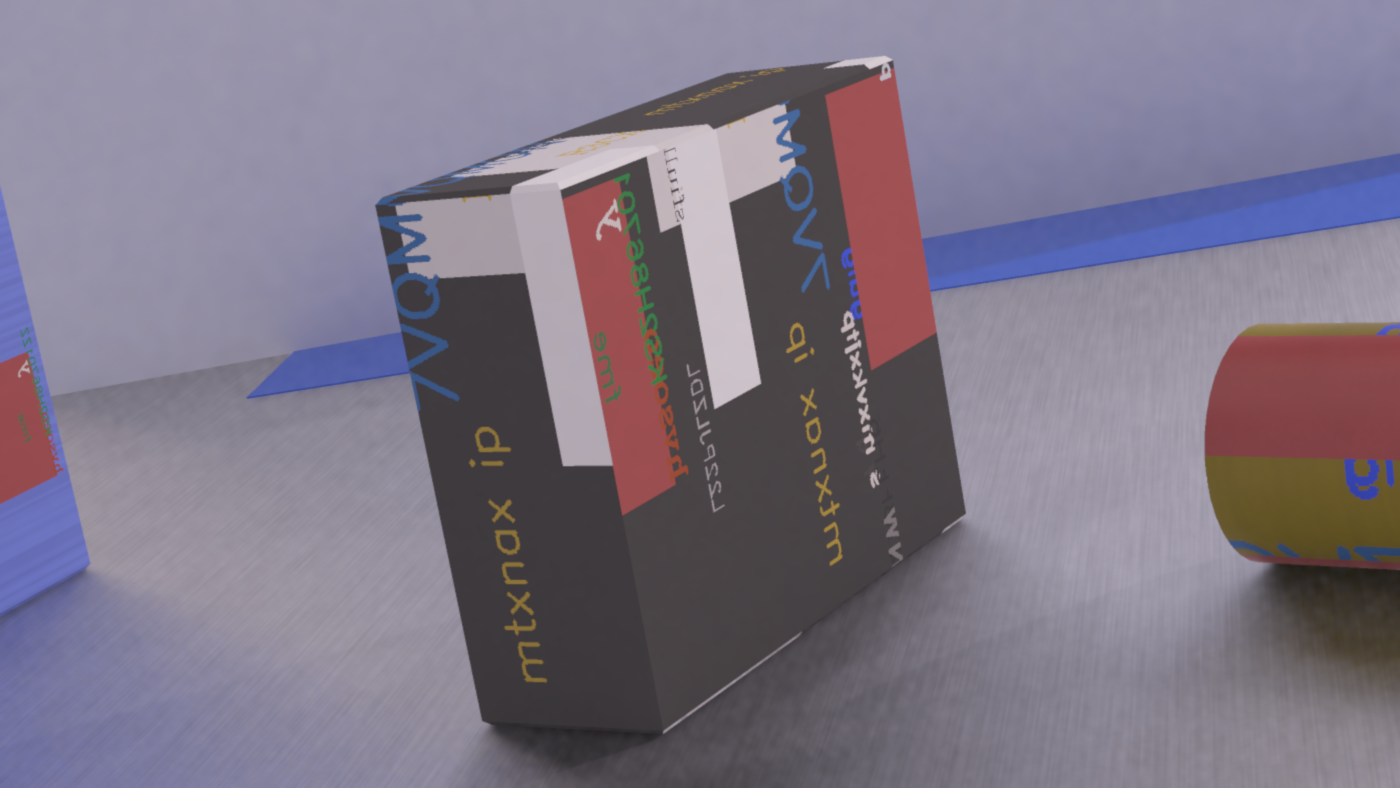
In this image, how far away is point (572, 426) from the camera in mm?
340

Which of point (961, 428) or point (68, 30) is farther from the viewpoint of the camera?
point (68, 30)

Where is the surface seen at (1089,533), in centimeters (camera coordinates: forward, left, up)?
(39.9, -5.8, -2.1)

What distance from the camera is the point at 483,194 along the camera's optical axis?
33.7cm

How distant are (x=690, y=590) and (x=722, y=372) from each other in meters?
0.030

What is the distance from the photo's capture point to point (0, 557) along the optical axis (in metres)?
0.463

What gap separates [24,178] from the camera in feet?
2.119

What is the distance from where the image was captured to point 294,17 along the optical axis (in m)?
0.639

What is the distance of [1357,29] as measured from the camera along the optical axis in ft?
2.115

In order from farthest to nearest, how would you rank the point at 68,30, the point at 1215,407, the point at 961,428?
the point at 68,30
the point at 961,428
the point at 1215,407

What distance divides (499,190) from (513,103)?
0.312m

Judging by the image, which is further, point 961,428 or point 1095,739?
point 961,428

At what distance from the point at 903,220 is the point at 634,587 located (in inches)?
3.48

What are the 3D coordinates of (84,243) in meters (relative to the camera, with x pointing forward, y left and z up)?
(0.650, 0.149, 0.036)

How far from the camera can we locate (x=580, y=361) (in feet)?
1.103

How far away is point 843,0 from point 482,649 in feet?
1.037

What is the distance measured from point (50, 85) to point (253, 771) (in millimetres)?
320

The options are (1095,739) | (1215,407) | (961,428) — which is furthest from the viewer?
(961,428)

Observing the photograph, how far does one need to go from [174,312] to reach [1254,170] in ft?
0.871

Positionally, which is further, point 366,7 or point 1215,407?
point 366,7

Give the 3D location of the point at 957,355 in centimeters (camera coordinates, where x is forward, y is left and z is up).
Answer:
(52.7, -5.1, 0.8)

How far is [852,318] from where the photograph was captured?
0.390 meters

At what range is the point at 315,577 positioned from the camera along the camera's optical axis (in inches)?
17.80
